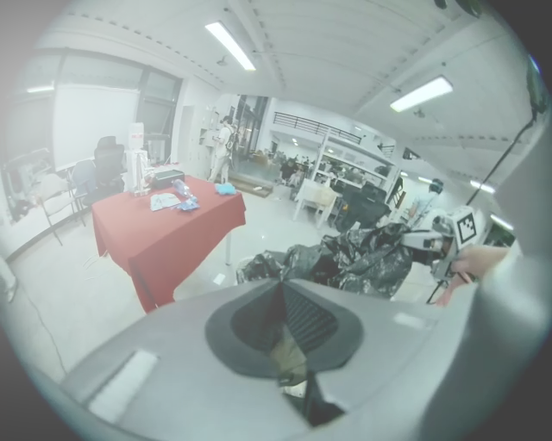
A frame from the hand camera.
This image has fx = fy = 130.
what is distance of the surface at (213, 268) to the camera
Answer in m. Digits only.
1.18
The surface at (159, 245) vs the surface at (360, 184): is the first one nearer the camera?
Yes.
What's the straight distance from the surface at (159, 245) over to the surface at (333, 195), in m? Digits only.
2.34
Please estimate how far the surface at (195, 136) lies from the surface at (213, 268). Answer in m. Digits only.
2.95
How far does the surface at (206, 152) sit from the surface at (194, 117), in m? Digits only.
0.99
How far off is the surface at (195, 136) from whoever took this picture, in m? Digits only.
2.43
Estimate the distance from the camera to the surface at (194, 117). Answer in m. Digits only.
2.15
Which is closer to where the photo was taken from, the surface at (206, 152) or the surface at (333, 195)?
surface at (333, 195)
